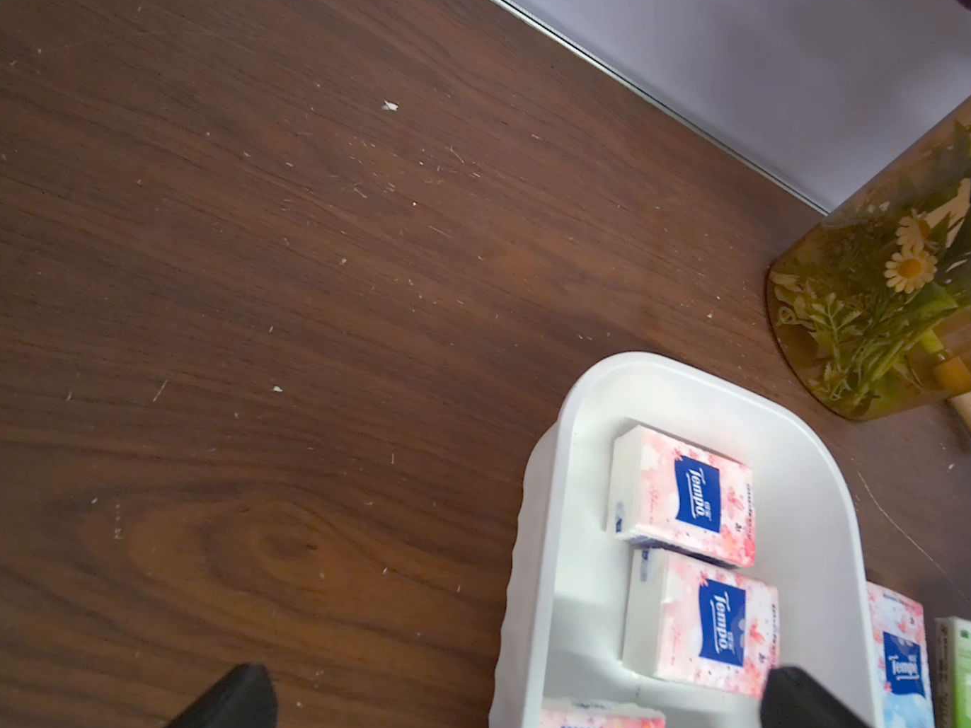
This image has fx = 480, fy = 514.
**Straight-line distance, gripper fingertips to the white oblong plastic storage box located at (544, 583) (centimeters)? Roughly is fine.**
7 centimeters

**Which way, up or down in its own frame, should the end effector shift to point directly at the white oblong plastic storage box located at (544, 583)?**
down

